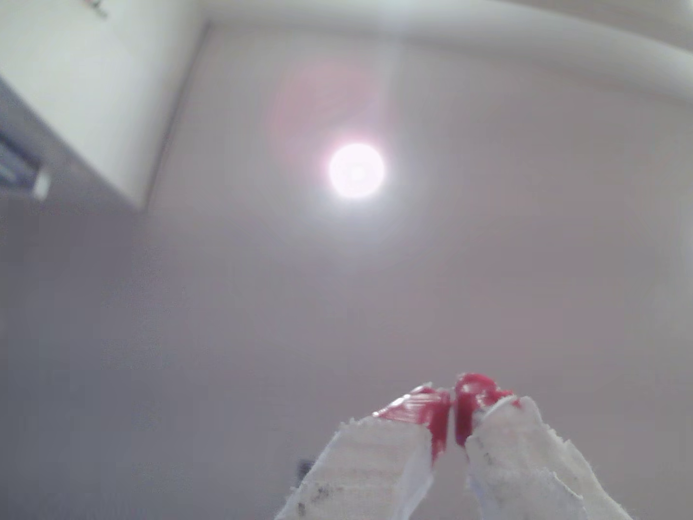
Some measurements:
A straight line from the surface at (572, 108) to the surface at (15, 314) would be 0.884 meters long.
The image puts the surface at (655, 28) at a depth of 0.689 meters.
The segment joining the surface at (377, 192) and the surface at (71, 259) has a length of 0.449 meters.
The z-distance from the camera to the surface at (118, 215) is 0.778 meters.
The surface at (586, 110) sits 0.770 meters from the camera.
